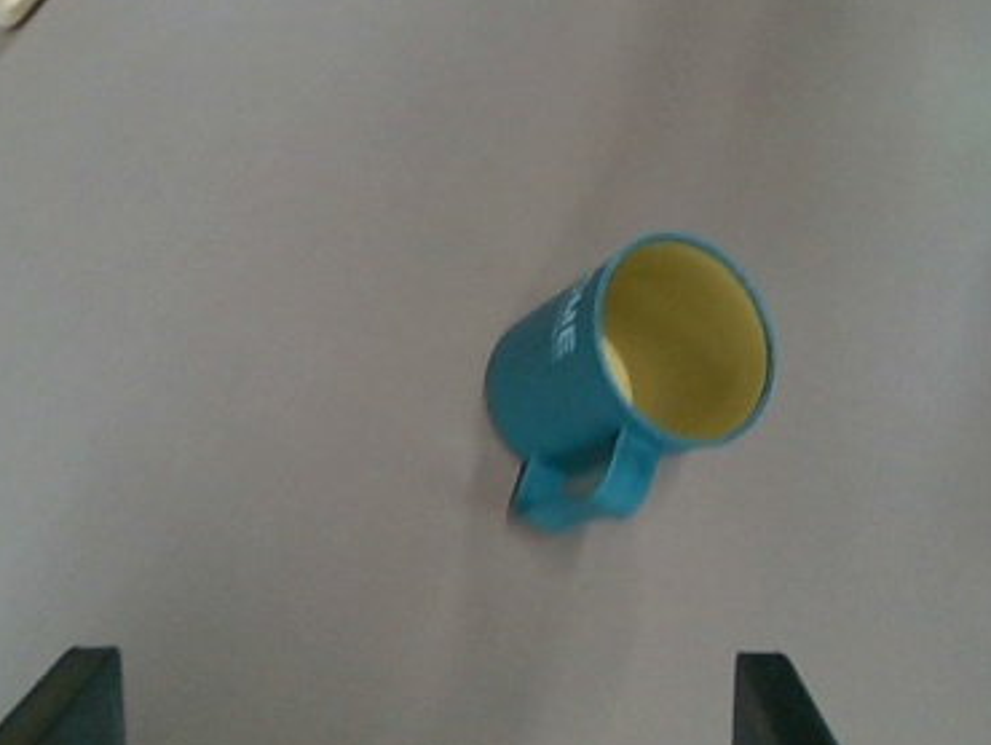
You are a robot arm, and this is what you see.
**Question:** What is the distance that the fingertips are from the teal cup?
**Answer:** The gap from the gripper tips to the teal cup is around 12 inches.

